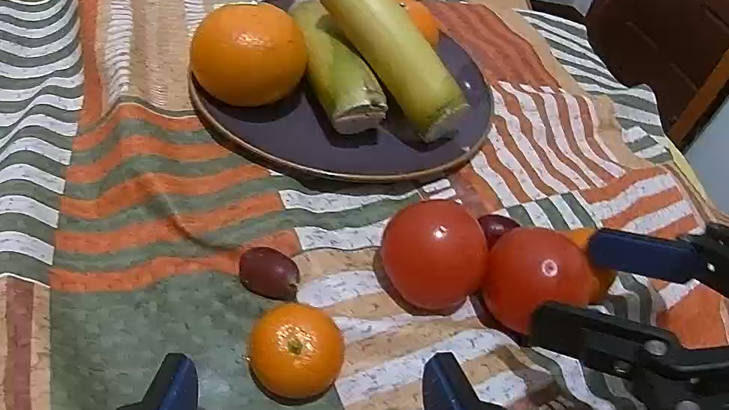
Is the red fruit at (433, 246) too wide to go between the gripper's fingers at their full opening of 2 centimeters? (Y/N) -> Y
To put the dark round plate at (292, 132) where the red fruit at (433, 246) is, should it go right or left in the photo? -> right
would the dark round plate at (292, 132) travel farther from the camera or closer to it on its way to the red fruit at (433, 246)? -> closer
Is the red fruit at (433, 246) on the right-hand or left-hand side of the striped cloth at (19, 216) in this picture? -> right
